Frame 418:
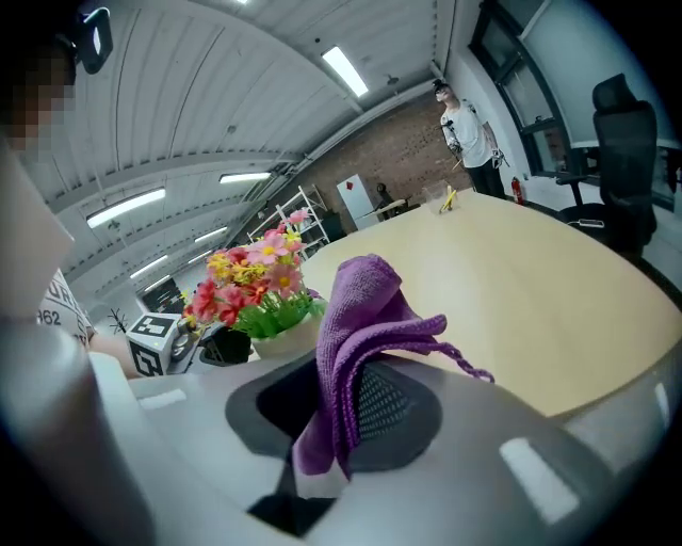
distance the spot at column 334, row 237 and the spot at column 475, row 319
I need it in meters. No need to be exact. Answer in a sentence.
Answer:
distance from the spot at column 334, row 237 to the spot at column 475, row 319 is roughly 3.9 metres
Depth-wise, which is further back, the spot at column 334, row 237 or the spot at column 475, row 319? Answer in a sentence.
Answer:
For the spot at column 334, row 237 versus the spot at column 475, row 319, the deeper object is the spot at column 334, row 237.
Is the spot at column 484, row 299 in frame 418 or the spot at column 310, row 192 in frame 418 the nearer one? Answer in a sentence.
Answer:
In the depth comparison of the spot at column 484, row 299 in frame 418 and the spot at column 310, row 192 in frame 418, the closer one is the spot at column 484, row 299 in frame 418.
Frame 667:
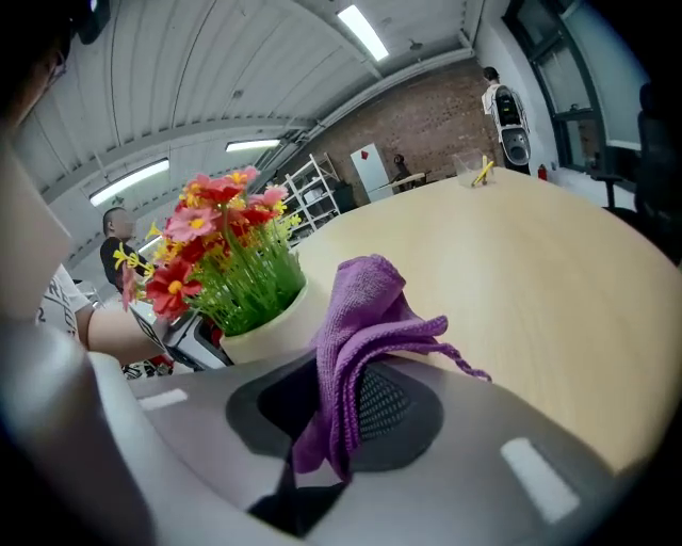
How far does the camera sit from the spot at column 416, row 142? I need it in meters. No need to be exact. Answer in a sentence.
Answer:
The estimated depth of the spot at column 416, row 142 from the camera is 2.7 metres.
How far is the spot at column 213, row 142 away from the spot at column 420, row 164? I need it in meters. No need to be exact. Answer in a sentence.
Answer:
The straight-line distance between the spot at column 213, row 142 and the spot at column 420, row 164 is 4.2 metres.
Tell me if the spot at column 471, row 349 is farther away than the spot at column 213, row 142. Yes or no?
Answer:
no
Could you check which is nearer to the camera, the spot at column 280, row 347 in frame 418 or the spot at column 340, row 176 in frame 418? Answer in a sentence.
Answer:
Of the spot at column 280, row 347 in frame 418 and the spot at column 340, row 176 in frame 418, the shallower in depth is the spot at column 280, row 347 in frame 418.
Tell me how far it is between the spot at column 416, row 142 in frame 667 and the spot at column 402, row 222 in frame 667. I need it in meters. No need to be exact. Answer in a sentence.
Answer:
Measured in 3D, the distance from the spot at column 416, row 142 in frame 667 to the spot at column 402, row 222 in frame 667 is 3.7 metres.
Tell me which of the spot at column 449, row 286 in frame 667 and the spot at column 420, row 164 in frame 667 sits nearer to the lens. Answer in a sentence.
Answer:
Looking at the spot at column 449, row 286 in frame 667 and the spot at column 420, row 164 in frame 667, the camera sits closer to the spot at column 449, row 286 in frame 667.
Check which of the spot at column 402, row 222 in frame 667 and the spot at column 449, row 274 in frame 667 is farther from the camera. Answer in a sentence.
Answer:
Of the spot at column 402, row 222 in frame 667 and the spot at column 449, row 274 in frame 667, the more remote from the camera is the spot at column 402, row 222 in frame 667.
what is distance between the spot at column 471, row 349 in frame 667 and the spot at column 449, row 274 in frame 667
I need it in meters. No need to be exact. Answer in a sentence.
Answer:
Between the spot at column 471, row 349 in frame 667 and the spot at column 449, row 274 in frame 667, the distance is 0.1 metres.
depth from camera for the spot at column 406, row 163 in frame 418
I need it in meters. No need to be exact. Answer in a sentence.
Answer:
Measured from the camera, the spot at column 406, row 163 in frame 418 is 3.1 metres away.
